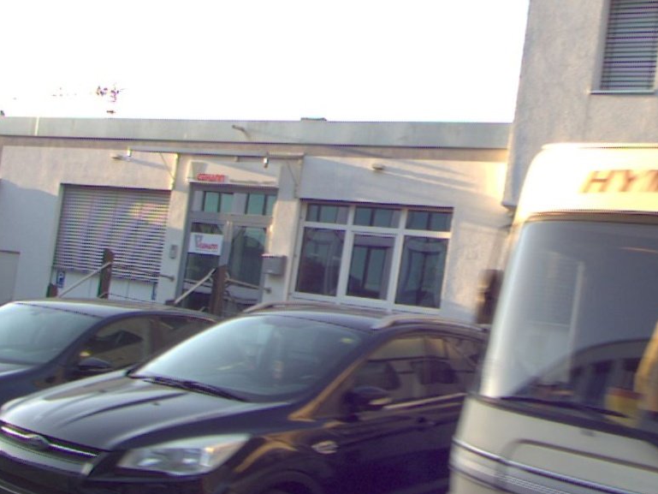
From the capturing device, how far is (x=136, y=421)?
4.29 meters

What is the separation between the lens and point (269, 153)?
1411 centimetres

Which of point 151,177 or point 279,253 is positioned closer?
point 279,253

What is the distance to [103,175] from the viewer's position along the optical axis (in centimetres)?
1749

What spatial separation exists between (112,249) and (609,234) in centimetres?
1495

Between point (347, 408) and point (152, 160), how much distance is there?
1280 centimetres

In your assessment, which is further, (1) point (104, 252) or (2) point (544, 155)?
(1) point (104, 252)

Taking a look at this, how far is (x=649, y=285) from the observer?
4.45 m

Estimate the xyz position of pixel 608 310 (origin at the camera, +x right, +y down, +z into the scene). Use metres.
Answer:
(1.57, 0.34, 4.62)

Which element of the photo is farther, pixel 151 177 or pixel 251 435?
pixel 151 177

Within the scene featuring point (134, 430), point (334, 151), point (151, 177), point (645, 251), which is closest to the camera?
point (645, 251)

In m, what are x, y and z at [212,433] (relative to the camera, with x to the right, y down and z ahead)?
(-0.59, 0.91, 4.28)

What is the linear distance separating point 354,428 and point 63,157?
579 inches

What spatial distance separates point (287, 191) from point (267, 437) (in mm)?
10991

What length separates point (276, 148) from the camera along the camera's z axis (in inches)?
608

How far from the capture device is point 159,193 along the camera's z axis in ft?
55.3

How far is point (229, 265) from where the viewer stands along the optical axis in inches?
614

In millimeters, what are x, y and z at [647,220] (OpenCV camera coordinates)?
(1154, -97, 2994)

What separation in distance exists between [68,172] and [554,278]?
50.5 feet

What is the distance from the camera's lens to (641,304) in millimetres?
4452

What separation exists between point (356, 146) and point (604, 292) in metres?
10.2

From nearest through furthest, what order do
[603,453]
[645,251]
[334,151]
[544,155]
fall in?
[603,453] → [645,251] → [544,155] → [334,151]

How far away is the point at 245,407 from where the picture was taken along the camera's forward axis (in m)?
4.60
